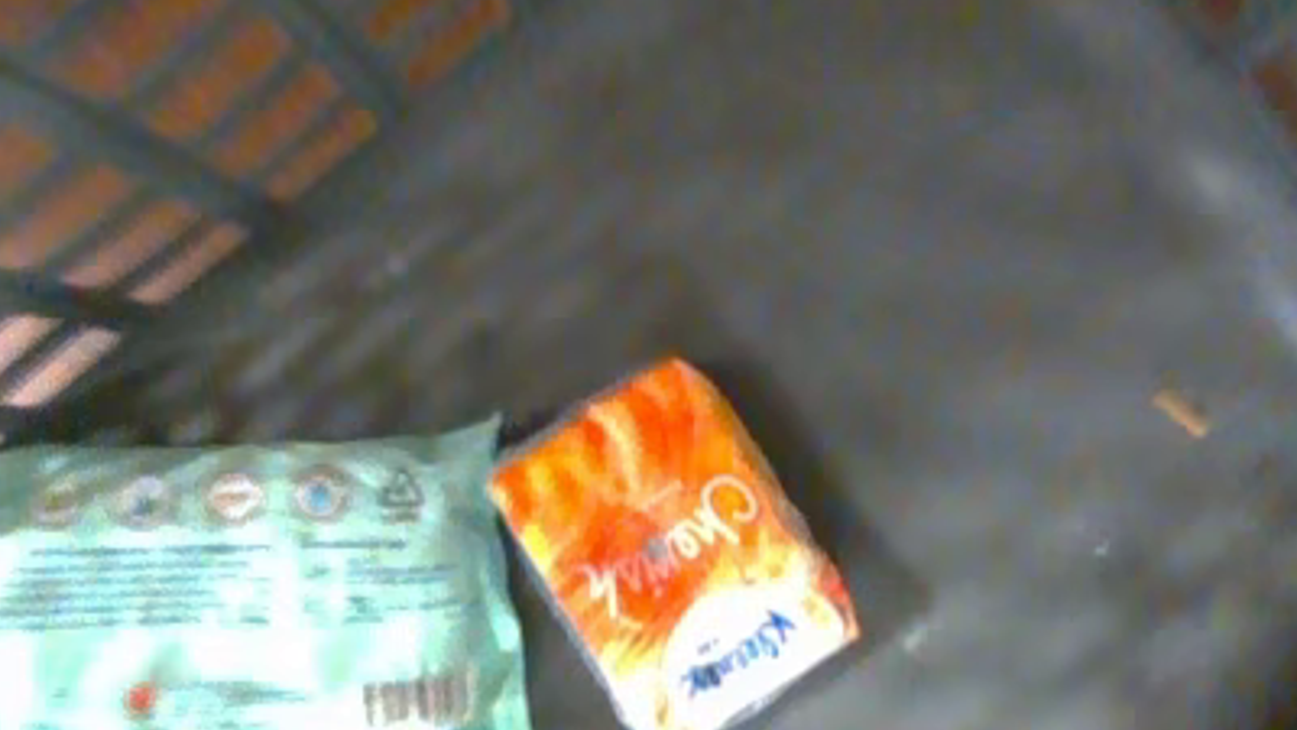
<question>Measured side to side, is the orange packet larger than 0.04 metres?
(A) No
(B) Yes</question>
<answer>(B) Yes</answer>
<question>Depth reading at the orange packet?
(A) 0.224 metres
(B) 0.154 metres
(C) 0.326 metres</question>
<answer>(A) 0.224 metres</answer>
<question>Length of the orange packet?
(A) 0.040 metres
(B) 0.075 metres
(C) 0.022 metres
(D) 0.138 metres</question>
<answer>(B) 0.075 metres</answer>
